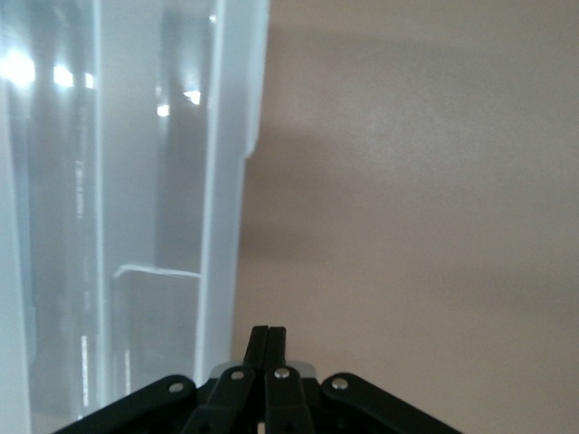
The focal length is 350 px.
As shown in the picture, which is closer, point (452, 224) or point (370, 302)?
point (452, 224)

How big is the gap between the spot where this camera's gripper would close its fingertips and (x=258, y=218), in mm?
167

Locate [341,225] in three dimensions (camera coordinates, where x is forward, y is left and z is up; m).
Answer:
(0.314, -0.044, -0.006)

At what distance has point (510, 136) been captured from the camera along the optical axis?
28.8 cm

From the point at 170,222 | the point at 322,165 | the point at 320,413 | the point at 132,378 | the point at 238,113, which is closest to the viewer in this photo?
the point at 320,413

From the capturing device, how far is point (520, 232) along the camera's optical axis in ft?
1.00

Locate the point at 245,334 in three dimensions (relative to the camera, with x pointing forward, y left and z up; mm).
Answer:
(344, 45, -115)

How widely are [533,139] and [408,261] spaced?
5.66 inches

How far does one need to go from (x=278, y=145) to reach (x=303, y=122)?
0.095ft

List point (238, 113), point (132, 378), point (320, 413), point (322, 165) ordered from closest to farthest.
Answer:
1. point (320, 413)
2. point (238, 113)
3. point (322, 165)
4. point (132, 378)

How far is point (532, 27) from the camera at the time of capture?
27.0cm

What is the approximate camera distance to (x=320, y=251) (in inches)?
12.62

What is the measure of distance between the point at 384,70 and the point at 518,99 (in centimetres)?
11.1

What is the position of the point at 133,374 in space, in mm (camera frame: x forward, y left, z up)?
(361, 165, -163)

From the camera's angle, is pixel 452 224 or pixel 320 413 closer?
pixel 320 413

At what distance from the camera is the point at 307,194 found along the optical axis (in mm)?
311

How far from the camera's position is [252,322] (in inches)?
13.42

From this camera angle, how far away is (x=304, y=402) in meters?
0.10

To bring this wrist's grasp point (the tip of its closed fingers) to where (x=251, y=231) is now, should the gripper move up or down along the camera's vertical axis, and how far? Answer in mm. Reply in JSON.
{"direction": "up", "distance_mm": 48}

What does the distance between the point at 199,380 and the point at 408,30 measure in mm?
336

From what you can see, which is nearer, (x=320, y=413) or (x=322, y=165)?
(x=320, y=413)

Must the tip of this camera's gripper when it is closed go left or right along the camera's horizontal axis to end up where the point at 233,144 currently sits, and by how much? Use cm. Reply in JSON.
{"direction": "left", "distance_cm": 3.5}

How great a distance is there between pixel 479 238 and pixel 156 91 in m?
0.31

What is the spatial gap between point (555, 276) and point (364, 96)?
23.3cm

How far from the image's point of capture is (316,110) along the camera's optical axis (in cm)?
29.5

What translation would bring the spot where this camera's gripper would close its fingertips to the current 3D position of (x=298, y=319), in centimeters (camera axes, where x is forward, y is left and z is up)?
(17.3, -1.7, -3.8)

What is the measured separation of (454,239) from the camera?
0.31m
